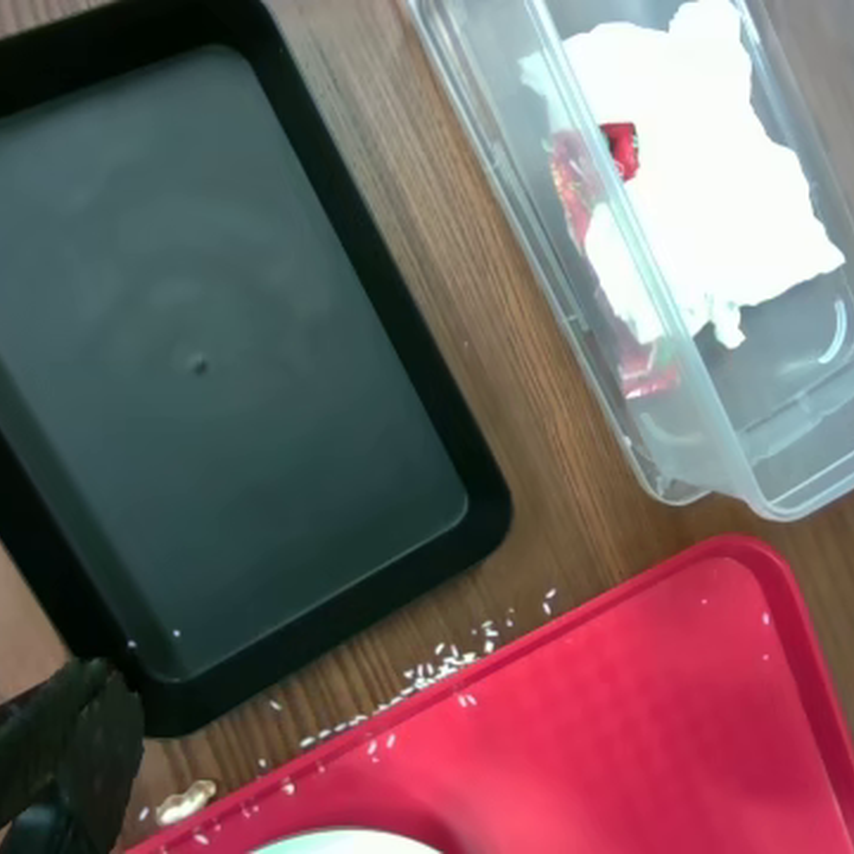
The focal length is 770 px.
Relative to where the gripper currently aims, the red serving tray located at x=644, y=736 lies 3 inches right and 10 inches down.
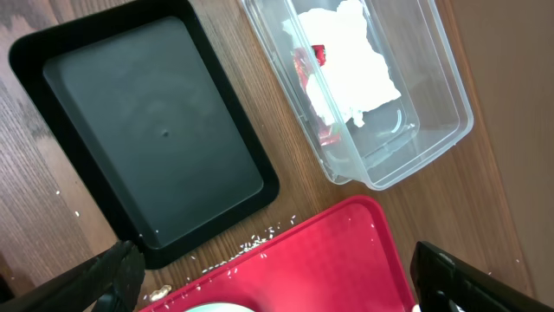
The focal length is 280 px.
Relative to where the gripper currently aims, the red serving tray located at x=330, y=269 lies 3 inches right and 10 inches down.
